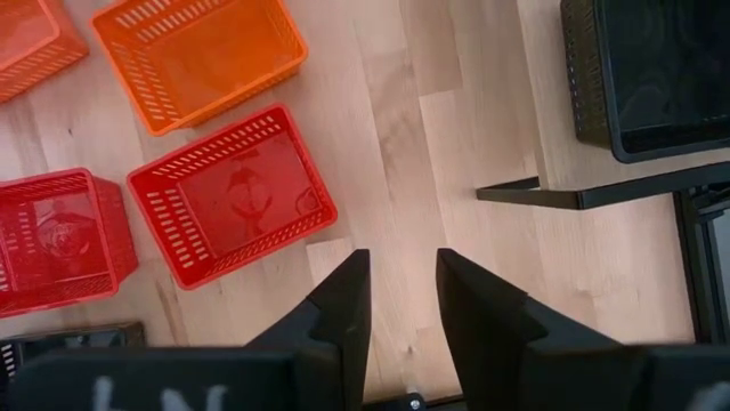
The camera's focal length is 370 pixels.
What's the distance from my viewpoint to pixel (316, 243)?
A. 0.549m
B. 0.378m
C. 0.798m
B
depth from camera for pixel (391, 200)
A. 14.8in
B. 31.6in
A
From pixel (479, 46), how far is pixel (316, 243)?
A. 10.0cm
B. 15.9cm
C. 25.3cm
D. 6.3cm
C
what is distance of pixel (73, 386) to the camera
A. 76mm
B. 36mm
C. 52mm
B
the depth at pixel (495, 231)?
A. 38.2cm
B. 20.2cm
A
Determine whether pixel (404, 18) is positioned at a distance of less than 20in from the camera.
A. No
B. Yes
B
